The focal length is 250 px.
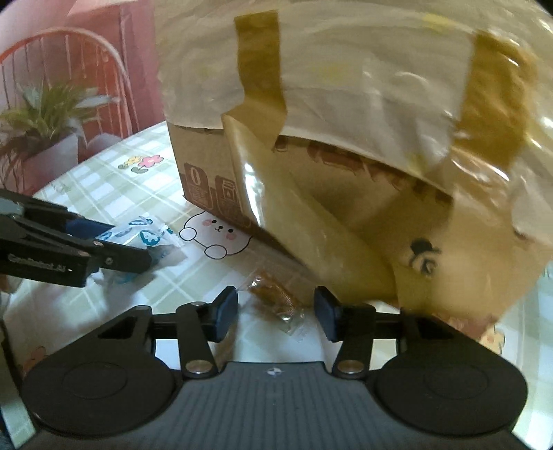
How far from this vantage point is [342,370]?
0.06m

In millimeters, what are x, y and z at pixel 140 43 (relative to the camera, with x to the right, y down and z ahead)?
(-288, -403, 395)

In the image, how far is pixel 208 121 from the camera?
0.16 m

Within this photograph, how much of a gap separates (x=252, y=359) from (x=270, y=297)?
0.05m

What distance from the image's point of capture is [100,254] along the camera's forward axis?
13.4 cm

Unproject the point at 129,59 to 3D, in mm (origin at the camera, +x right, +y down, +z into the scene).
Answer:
(-309, -362, 400)

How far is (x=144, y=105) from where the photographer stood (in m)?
0.49

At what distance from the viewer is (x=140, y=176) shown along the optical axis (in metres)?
0.32

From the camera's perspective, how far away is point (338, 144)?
11.2 centimetres

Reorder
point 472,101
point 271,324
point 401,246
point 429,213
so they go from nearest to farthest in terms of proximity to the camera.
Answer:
1. point 472,101
2. point 429,213
3. point 401,246
4. point 271,324

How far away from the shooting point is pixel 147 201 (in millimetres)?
266

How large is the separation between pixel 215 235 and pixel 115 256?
0.09m

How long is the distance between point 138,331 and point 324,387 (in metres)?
0.06

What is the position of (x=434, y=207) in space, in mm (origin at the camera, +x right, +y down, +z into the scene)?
(71, -9, 99)

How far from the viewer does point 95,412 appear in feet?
0.11

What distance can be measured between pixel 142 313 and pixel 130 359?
0.03 metres

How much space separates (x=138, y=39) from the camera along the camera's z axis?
0.39m

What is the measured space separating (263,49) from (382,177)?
84 millimetres

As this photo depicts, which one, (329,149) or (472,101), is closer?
(472,101)

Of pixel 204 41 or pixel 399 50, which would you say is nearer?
pixel 399 50

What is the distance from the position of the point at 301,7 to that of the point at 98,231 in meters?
0.21

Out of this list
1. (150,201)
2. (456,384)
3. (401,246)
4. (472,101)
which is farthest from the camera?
(150,201)

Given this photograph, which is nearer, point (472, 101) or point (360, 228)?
point (472, 101)
